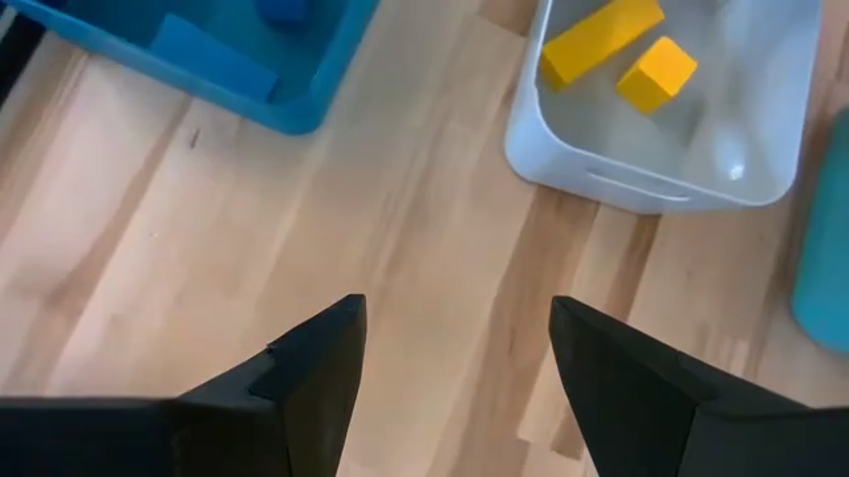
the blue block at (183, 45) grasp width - 23 mm
